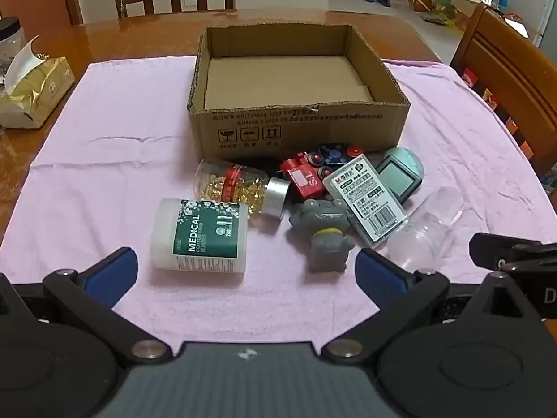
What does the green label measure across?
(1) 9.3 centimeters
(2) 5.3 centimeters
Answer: 2
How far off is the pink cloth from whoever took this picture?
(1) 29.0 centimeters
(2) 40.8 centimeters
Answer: 2
